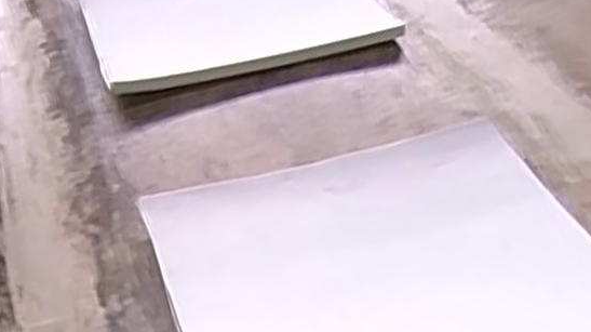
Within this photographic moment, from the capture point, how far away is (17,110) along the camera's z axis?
71.0 centimetres

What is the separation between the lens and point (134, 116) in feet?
2.33

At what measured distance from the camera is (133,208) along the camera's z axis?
611 mm

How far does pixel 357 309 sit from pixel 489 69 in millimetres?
317

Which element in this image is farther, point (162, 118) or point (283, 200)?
point (162, 118)

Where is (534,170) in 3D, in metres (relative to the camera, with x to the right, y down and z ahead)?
(0.168, 0.002, 0.623)

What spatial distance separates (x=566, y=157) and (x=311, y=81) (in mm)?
215

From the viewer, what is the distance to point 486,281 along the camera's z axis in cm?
53.4

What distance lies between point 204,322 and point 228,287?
0.03 m

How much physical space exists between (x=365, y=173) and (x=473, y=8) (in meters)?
0.30

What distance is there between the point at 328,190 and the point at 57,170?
0.692 ft

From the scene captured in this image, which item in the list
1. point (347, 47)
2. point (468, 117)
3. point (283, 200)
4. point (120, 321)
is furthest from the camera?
point (347, 47)

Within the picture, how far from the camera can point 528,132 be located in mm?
680

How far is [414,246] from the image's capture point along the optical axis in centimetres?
55.5

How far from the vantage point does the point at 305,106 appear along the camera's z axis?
710 mm

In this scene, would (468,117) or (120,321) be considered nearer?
(120,321)

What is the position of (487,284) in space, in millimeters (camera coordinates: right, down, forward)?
(115, 71, 532)

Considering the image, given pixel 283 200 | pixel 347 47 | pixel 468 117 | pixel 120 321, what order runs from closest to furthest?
1. pixel 120 321
2. pixel 283 200
3. pixel 468 117
4. pixel 347 47

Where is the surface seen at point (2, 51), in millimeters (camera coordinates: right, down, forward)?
(-281, -109, 792)

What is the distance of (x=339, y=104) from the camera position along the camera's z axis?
71.1 centimetres

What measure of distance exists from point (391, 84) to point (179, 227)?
0.25 metres

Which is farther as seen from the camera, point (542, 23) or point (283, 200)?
point (542, 23)

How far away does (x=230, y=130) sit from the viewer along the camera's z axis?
0.68 m
